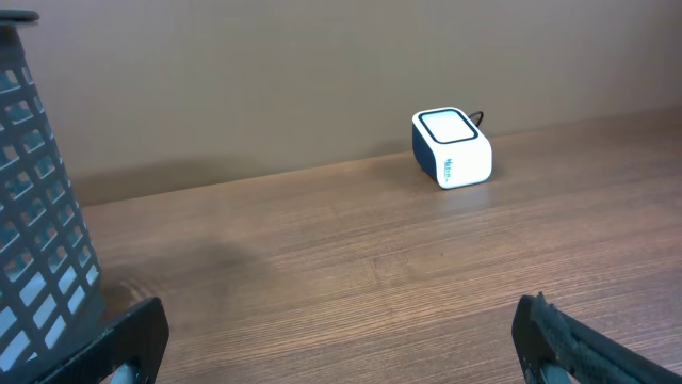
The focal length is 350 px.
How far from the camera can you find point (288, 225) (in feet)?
1.56

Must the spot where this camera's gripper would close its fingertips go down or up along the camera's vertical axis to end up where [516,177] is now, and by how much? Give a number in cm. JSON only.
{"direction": "up", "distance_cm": 5.7}

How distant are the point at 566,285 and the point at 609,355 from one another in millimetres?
320

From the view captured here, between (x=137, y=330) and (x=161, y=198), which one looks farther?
(x=161, y=198)

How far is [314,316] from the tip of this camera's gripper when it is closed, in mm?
252

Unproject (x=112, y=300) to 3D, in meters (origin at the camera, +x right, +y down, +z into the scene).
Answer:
(-0.255, 0.119, 0.381)

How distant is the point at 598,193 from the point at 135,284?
0.60 m

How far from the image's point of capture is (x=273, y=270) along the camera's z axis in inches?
15.63

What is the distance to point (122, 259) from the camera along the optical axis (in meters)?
0.45

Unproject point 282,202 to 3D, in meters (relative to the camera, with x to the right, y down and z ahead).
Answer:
(-0.091, 0.014, 0.536)

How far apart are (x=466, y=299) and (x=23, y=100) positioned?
41.2cm

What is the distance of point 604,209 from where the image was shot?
0.43 m

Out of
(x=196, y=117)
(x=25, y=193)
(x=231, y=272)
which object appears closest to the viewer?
(x=25, y=193)

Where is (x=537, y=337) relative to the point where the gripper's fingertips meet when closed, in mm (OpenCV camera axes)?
(49, 2, -12)

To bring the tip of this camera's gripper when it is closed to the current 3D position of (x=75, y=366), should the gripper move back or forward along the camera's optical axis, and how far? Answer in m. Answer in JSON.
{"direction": "back", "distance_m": 0.032}

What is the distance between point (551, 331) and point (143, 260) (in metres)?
0.47

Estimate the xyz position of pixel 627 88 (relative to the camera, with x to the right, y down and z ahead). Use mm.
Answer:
(572, -210, 684)

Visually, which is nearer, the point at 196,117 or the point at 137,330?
the point at 137,330

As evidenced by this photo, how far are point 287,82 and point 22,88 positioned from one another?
14.11 inches

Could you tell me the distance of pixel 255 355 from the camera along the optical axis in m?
0.30

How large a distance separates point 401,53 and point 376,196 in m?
0.25

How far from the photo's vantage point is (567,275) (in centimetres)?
34.1

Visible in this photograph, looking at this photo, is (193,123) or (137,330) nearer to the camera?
(137,330)

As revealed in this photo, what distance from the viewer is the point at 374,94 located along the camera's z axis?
608 millimetres

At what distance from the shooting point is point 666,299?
0.999 ft

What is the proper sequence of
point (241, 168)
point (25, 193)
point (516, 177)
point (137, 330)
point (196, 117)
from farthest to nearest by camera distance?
point (241, 168), point (196, 117), point (516, 177), point (25, 193), point (137, 330)

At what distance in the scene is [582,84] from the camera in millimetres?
664
